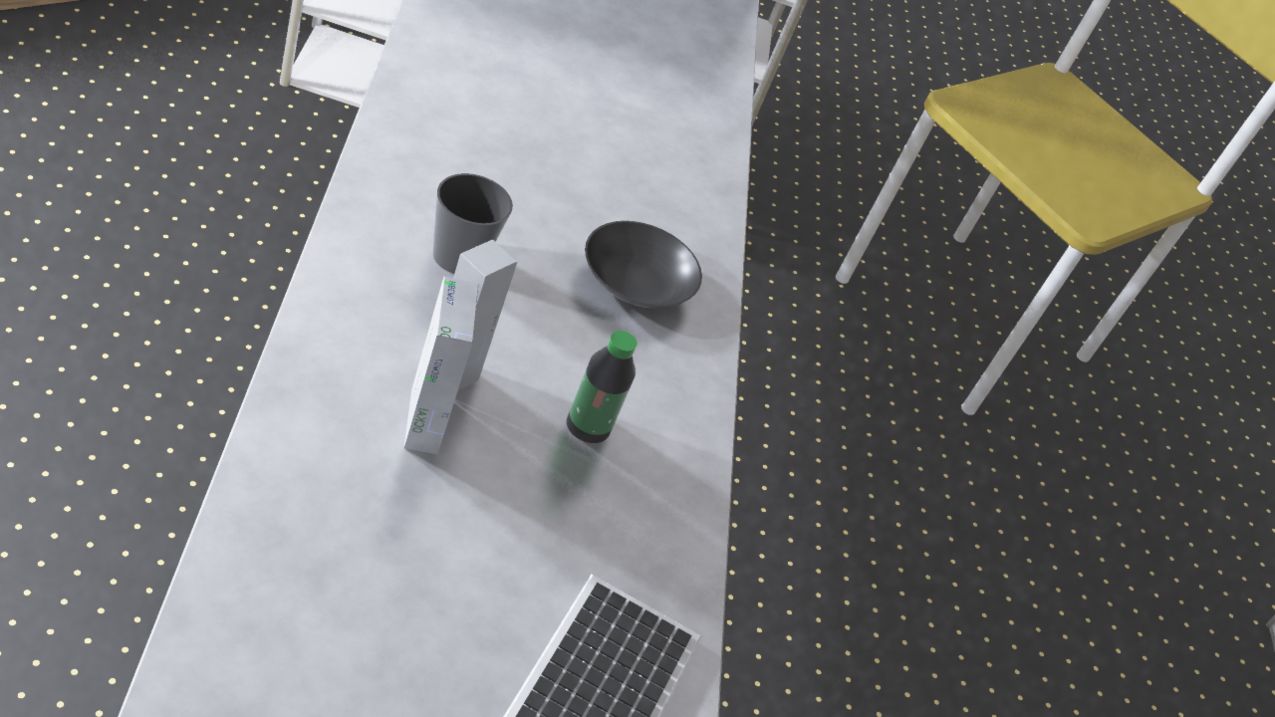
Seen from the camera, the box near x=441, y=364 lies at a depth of 1.49 m.
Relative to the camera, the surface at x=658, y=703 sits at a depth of 1.44 m.
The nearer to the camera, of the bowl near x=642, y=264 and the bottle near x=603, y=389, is the bottle.
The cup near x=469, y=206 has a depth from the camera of 1.81 m.
